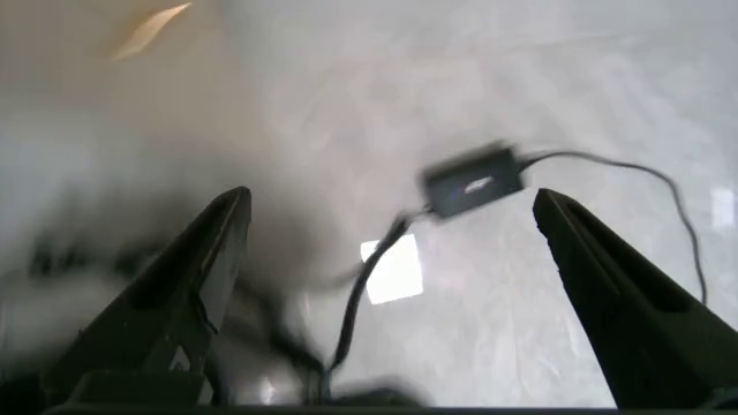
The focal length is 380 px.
Compute the depth of the spot at (122, 136) in camera coordinates. Tell me briefly.
Answer:
68.5 centimeters.
I want to know how far the spot at (647, 118) is from the camera. Answer in a sentence.
Answer:
I'd estimate 78.3 centimeters.
I'm wondering how far the spot at (442, 190) is from the spot at (344, 359). Tell me briefly.
Answer:
Roughly 39.5 centimeters.
